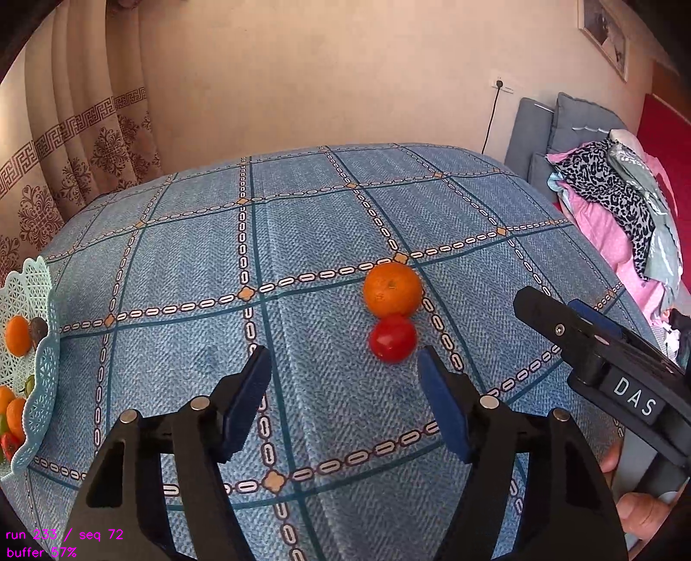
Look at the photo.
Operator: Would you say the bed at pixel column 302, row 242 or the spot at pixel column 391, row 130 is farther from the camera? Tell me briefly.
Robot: The spot at pixel column 391, row 130 lies farther out.
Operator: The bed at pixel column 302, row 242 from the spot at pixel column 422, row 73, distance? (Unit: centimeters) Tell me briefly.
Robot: I get 106.4 cm.
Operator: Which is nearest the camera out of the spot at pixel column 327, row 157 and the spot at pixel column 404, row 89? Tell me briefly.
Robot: I'd say the spot at pixel column 327, row 157.
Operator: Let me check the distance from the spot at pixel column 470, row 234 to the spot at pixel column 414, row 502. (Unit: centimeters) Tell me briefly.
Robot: About 23.4 cm.
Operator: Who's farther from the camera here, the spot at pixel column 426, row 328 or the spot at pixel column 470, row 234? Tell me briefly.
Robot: The spot at pixel column 470, row 234 is the farther one.
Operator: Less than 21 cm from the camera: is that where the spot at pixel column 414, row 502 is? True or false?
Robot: true
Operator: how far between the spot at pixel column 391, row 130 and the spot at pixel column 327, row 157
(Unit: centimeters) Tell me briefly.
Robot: Estimated: 79.7 cm.
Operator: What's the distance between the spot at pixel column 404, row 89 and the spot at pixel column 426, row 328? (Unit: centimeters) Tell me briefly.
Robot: Close to 106.7 cm.
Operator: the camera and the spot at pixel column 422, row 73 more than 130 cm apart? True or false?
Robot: false
